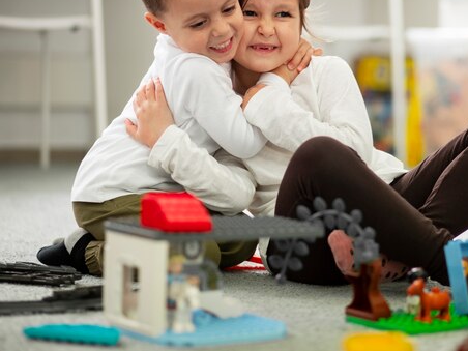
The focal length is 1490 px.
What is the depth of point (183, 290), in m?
1.536
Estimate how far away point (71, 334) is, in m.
1.544
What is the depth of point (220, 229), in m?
1.534
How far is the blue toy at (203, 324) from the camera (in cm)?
154.5
